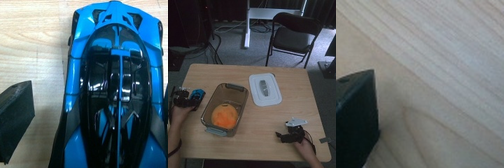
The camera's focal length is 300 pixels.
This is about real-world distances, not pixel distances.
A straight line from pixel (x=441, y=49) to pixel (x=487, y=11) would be 2.6 centimeters long.
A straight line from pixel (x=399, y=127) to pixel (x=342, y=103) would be 3.6 centimeters long.
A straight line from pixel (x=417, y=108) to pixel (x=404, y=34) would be 3.3 centimeters long.
